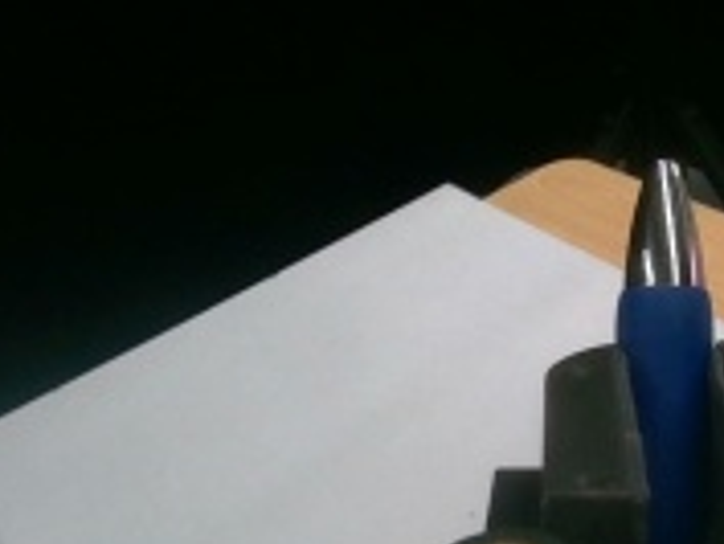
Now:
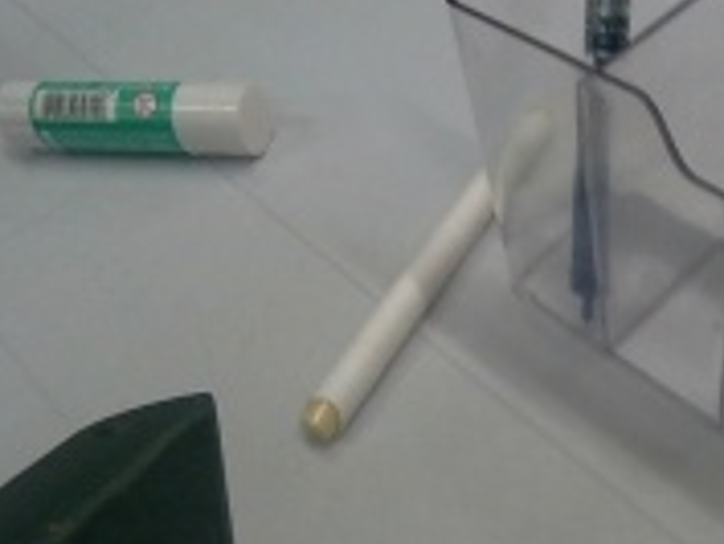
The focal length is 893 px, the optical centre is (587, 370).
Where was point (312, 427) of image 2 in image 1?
out of view
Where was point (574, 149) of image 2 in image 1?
out of view
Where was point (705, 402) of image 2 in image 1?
out of view
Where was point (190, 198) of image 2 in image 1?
out of view
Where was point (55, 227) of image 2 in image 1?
out of view
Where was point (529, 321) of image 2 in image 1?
out of view
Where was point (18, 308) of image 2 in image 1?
out of view
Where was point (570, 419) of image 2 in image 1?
out of view
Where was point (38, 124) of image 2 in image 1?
out of view
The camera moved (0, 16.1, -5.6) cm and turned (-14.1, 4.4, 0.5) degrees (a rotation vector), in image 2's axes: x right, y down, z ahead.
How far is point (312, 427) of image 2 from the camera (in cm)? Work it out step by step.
Same point in image 1: out of view, so can't triangulate
Estimated depth: about 24.6 cm
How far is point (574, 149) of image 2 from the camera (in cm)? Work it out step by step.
Same point in image 1: out of view, so can't triangulate
Estimated depth: about 20.1 cm
